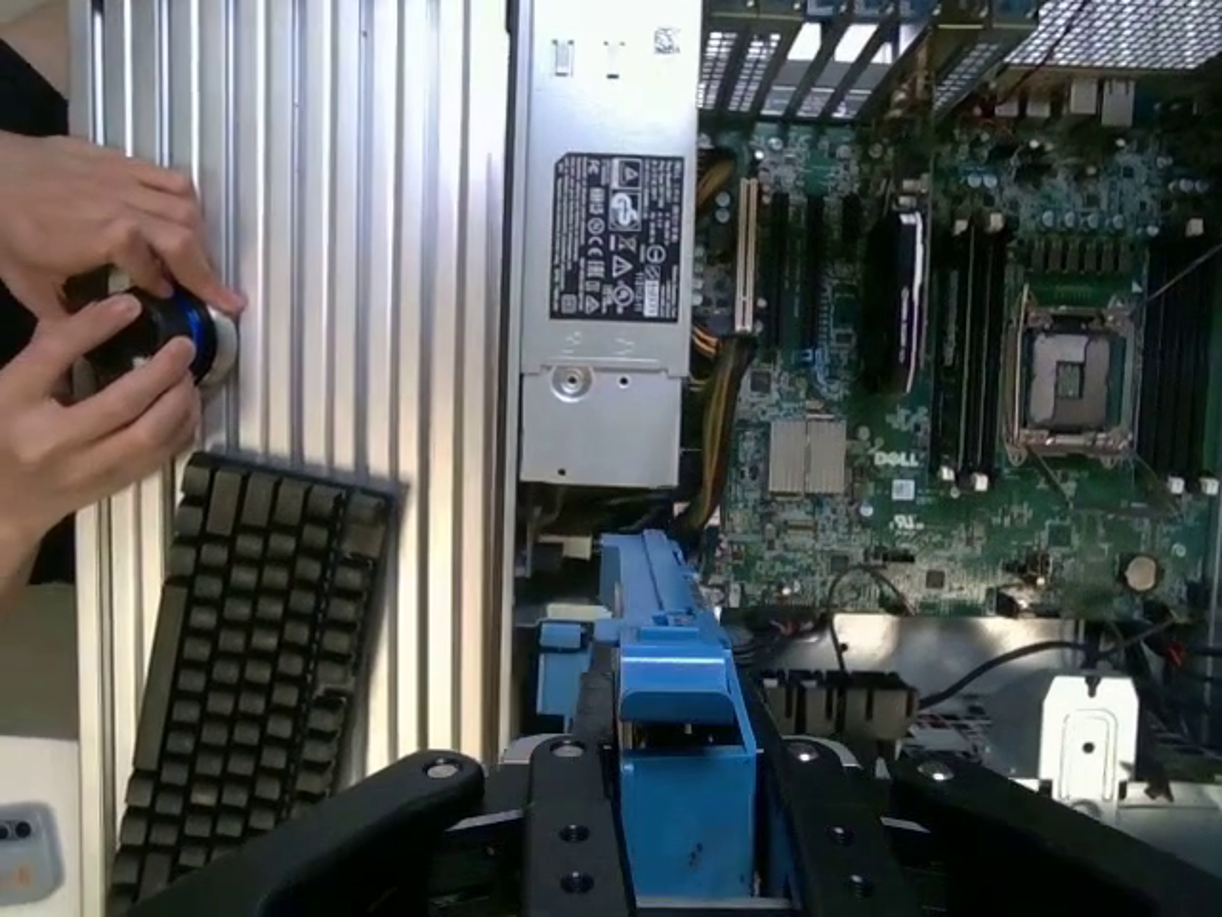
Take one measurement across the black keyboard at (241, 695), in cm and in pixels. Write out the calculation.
Actual span ≈ 11.9 cm
Edge pixels: (150, 678), (347, 716)
Apparent span = √((347 − 150)² + (716 − 678)²) = 201 px
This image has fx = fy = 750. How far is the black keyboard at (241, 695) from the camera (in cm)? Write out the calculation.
Distance from the camera = focal length × actual span ÷ apparent span = 750 × 11.9 ÷ 201 = 44.4 cm
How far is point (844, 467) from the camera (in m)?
0.447
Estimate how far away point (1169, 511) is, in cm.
44.8
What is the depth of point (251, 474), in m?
0.443
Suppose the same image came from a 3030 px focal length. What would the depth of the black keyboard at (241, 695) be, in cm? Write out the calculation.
Distance from the camera = focal length × actual span ÷ apparent span = 3030 × 11.9 ÷ 201 = 179.4 cm
